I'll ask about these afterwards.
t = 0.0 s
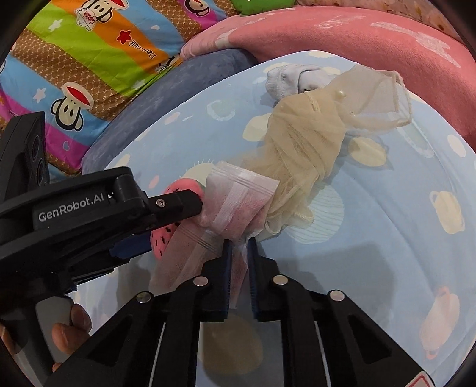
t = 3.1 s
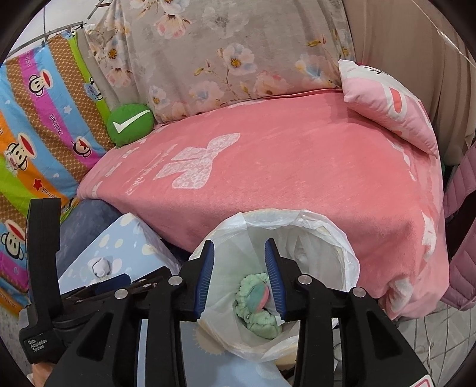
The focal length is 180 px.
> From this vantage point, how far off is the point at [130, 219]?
50.0 cm or so.
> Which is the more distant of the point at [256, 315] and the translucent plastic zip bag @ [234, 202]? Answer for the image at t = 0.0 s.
My answer is the translucent plastic zip bag @ [234, 202].
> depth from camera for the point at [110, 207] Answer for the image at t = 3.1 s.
Close to 71.8 cm.
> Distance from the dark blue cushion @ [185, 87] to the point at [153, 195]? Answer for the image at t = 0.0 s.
The distance is about 40.4 cm.
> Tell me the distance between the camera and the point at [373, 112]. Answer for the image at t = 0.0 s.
Roughly 13.1 cm.
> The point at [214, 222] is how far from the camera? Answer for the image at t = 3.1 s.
Around 40.8 cm.
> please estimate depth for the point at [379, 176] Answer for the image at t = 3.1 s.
Around 28.3 cm.
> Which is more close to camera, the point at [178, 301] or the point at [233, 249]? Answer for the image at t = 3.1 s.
The point at [178, 301] is in front.
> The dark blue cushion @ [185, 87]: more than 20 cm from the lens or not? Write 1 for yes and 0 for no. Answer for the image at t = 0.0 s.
1
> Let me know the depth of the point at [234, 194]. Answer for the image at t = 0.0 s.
Around 10.6 cm.
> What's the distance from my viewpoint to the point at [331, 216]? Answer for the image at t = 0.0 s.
It's about 11.0 cm away.
